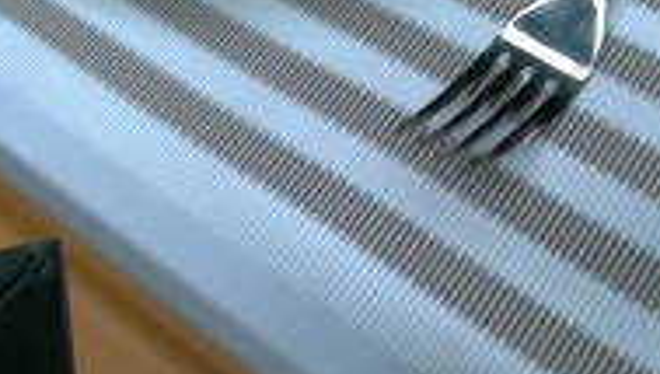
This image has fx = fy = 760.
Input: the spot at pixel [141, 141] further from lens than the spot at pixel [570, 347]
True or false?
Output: true
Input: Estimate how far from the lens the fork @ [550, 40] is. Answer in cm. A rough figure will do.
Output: about 19 cm
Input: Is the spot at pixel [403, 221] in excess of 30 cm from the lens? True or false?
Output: false
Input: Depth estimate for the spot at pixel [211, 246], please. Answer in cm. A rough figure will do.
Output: about 17 cm
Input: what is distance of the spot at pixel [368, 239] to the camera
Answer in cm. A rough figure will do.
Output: about 17 cm
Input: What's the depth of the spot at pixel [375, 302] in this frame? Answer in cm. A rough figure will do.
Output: about 16 cm
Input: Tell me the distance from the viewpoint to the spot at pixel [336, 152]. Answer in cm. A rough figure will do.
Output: about 18 cm
